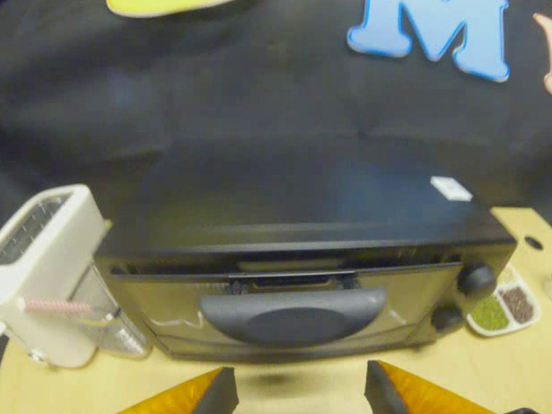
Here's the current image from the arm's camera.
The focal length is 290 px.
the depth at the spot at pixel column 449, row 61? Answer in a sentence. The distance from the camera to the spot at pixel column 449, row 61 is 41.5 cm.
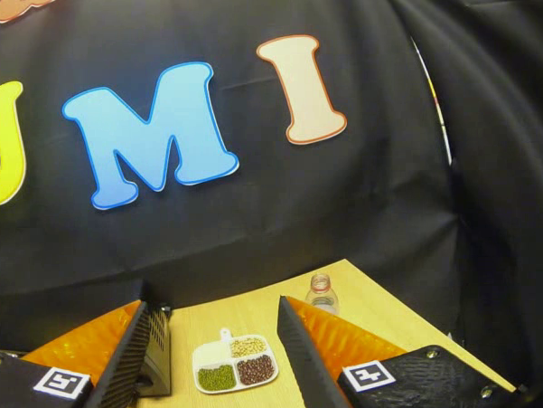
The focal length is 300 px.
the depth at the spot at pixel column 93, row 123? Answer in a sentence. The distance from the camera to the spot at pixel column 93, row 123 is 51.3 cm.
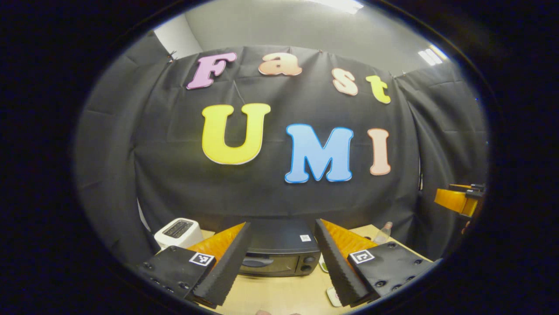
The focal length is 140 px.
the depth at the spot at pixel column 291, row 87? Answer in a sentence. The distance from the camera to the spot at pixel column 291, row 87 is 63.9 cm.
